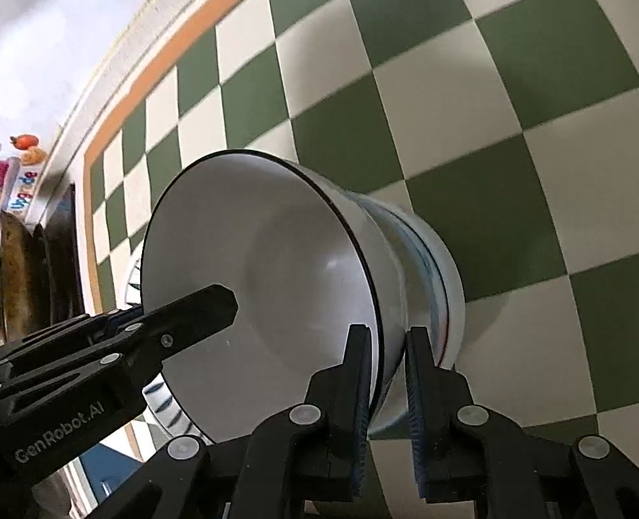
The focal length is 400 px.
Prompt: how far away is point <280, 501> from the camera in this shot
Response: 5.7 cm from the camera.

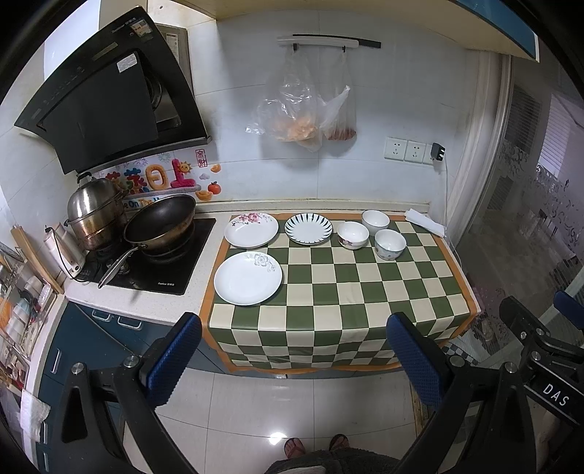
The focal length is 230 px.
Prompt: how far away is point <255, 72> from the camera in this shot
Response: 57.2 cm from the camera.

